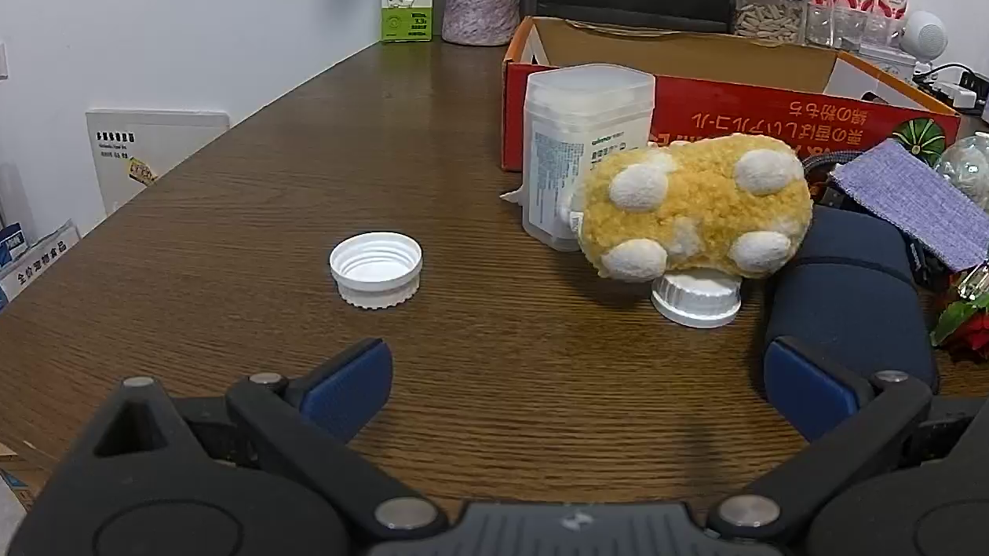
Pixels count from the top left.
Suppose the purple woven pouch at column 918, row 199 and the yellow plush toy at column 695, row 218 switched positions. On which side of the purple woven pouch at column 918, row 199 would the yellow plush toy at column 695, row 218 then be, right or left?
right
If a visual-servo error is the loose white cap at column 377, row 269's pixel position minus the purple woven pouch at column 918, row 199's, does the x part of that error point left or right?
left
Which side, right or left, should the arm veer to avoid clipping the yellow plush toy at column 695, row 218?
left
